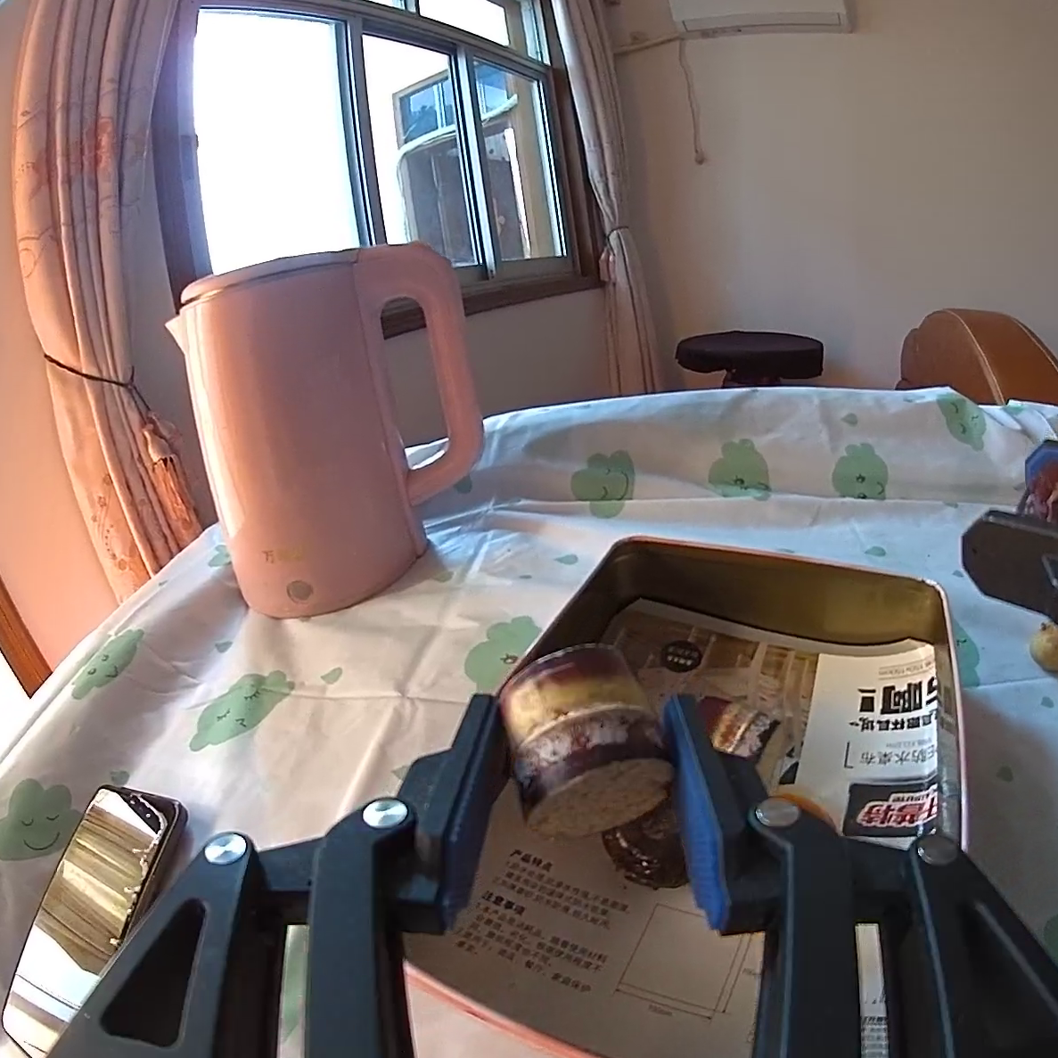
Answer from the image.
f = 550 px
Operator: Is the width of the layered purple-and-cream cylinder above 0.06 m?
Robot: no
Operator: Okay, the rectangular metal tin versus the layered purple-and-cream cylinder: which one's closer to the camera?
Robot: the layered purple-and-cream cylinder
